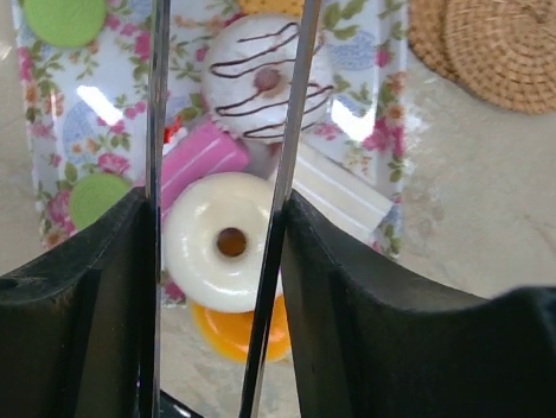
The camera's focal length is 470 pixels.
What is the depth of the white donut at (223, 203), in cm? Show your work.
Real size ≈ 6.5 cm
Edge pixels: (203, 305), (224, 173)
Size in the image = √((224 - 203)² + (305 - 173)²) = 134 px
Depth = focal length × real size / size in the image = 470 × 6.5 / 134 = 22.8 cm
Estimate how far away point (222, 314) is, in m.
0.25
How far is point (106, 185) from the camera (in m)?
0.28
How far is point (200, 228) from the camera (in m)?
0.23
